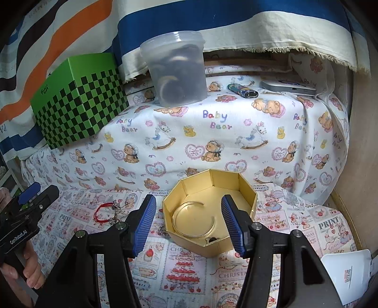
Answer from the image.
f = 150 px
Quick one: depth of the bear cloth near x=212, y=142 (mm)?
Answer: About 201 mm.
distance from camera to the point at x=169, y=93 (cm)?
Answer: About 18.4 cm.
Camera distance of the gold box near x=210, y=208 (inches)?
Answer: About 8.2 in.
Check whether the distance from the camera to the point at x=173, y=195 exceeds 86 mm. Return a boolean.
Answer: True
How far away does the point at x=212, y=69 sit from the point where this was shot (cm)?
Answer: About 23.5 cm.
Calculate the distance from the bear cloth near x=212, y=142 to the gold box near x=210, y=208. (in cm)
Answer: About 9.9 cm.
